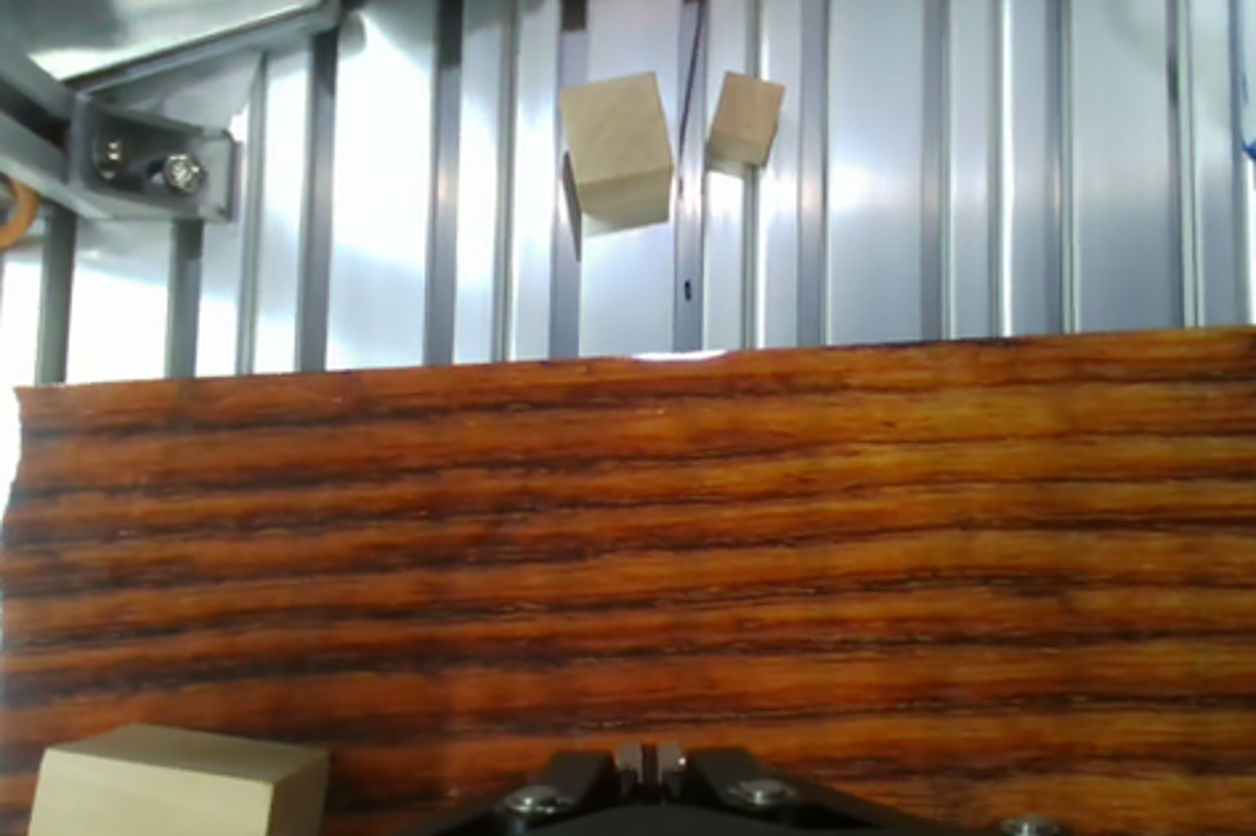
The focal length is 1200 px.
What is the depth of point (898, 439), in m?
0.38
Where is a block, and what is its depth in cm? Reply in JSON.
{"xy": [750, 104], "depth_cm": 37.2}
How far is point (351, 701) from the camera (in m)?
0.37
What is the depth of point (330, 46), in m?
0.39
